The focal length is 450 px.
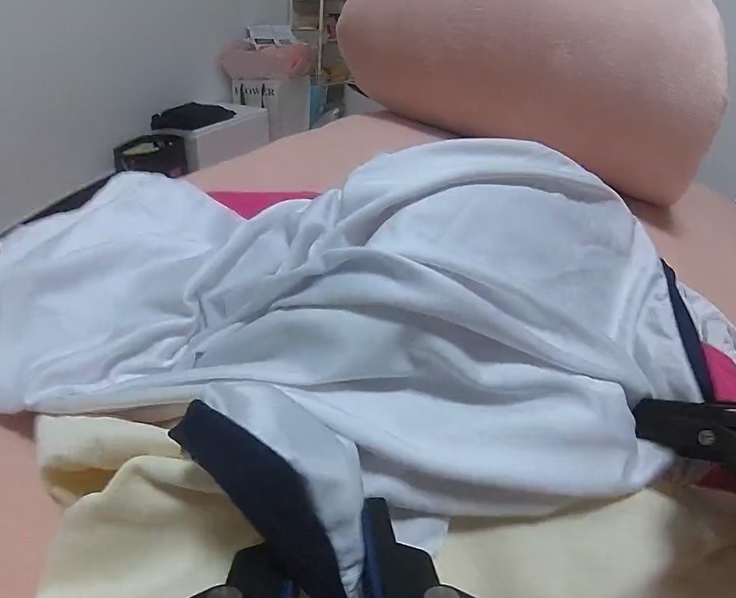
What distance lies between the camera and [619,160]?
0.52m

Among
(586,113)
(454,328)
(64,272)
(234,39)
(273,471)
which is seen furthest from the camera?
(234,39)

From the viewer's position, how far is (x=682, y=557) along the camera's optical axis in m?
0.12

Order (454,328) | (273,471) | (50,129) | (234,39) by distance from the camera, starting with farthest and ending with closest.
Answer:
(234,39), (50,129), (454,328), (273,471)

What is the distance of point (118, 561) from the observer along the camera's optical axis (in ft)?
0.33

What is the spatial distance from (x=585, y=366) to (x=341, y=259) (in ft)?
0.30

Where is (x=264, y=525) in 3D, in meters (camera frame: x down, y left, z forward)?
(0.047, 0.022, 0.085)

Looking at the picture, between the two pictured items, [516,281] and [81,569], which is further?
[516,281]

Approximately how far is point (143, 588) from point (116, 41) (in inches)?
66.13

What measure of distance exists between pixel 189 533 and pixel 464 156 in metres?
0.17

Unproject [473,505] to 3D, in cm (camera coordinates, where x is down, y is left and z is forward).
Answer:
(6.2, -3.4, 12.4)

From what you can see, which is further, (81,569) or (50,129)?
(50,129)

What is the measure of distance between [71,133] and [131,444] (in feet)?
5.09

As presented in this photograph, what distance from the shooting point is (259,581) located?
0.08 m

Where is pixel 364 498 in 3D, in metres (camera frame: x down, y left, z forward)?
(0.050, 0.000, 0.106)

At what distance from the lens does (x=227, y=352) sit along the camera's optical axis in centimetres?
14.2

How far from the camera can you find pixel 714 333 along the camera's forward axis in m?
0.31

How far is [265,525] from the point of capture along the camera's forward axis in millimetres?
85

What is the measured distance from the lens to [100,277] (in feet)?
0.69

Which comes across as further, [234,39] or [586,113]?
[234,39]

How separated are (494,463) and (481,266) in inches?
2.45

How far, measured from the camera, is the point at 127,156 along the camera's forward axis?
4.335 feet

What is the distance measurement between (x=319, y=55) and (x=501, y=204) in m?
1.96
